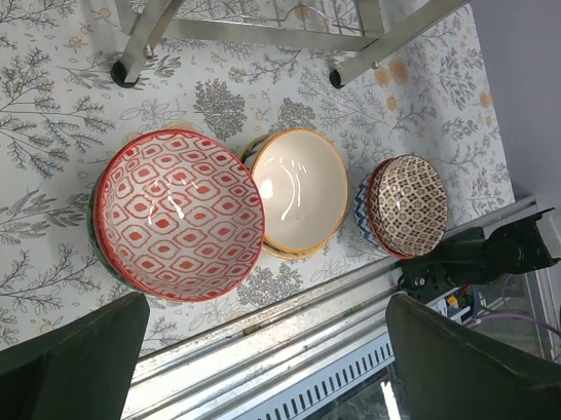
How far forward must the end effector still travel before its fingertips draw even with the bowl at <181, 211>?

14.8 centimetres

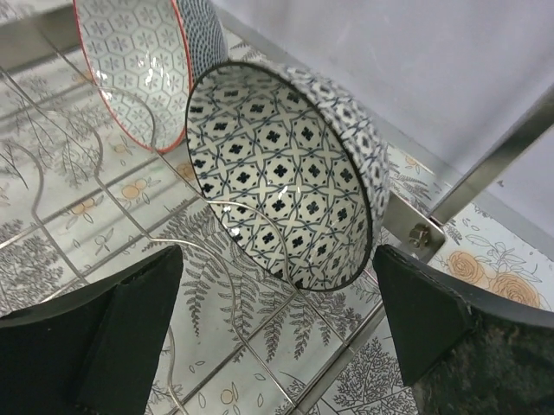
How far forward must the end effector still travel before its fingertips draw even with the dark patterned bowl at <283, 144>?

8.1 centimetres

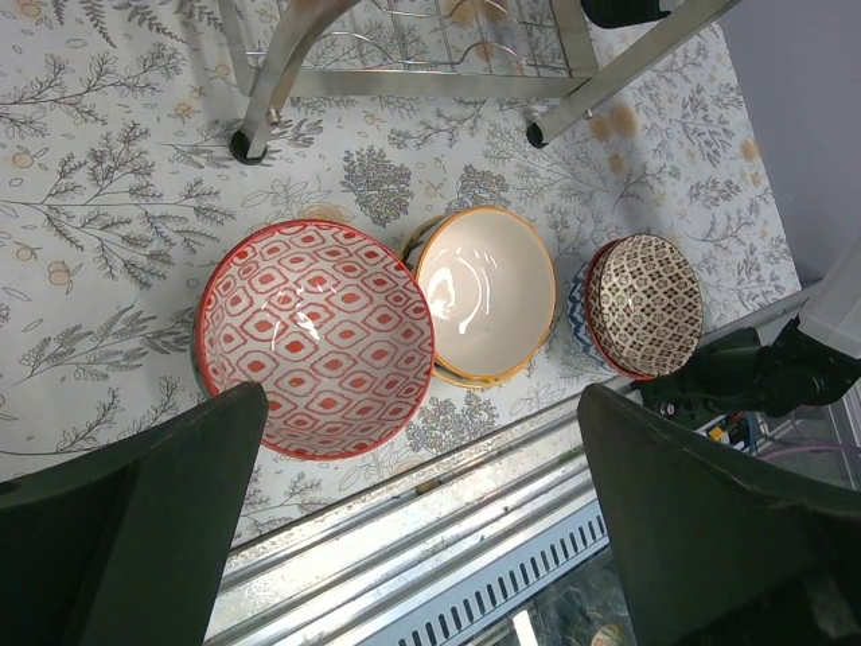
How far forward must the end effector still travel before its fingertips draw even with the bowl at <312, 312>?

11.9 centimetres

